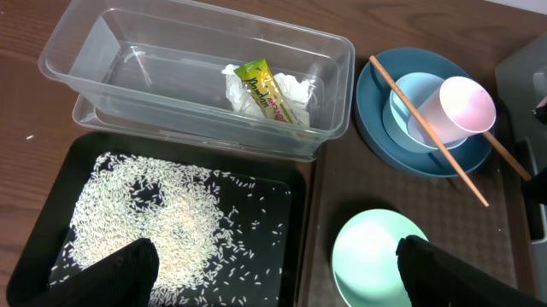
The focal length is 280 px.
Q: Is the small light-blue bowl at <410, 94> on the gripper's right or left side?
A: Right
Q: For the wrapper at <269, 89>, what's the left/right correction for the gripper?
A: Left by 0.007 m
Q: What's the sideways correction so the jaws line up with the tilted pink-white cup at <466, 107>?
A: Right by 0.245 m
Q: Is the black tray at <273, 212> less than 0.2 m from where the fingers end? Answer yes or no.
A: No
Q: Along the approach axis only, how far from the fingertips to the tilted pink-white cup at <466, 107>?
A: 0.274 m
